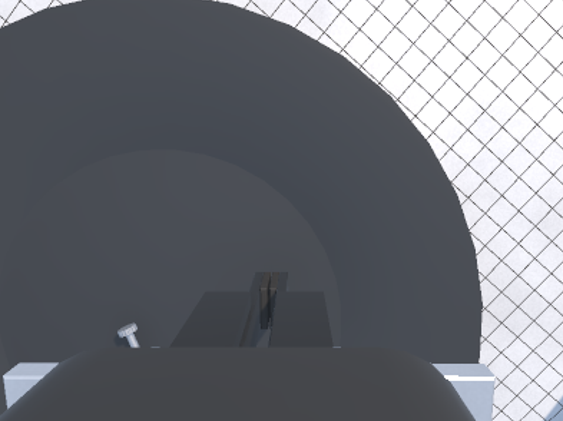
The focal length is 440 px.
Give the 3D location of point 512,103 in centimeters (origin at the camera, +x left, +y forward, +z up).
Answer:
(-8.7, 16.6, 4.0)

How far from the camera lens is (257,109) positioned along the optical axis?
15.9 centimetres

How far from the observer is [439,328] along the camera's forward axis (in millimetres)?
164

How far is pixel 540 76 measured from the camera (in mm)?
165

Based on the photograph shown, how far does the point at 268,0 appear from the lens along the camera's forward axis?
0.164 m

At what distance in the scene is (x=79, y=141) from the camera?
0.166 meters

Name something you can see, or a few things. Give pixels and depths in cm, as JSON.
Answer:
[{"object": "bolt", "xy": [129, 334], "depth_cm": 17.1}, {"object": "plate", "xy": [135, 206], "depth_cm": 17.2}]

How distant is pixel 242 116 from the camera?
16.0 centimetres

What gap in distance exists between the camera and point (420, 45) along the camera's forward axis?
0.540 ft

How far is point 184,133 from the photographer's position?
165 mm

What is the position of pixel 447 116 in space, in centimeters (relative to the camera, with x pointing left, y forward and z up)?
(-6.3, 16.7, 3.5)
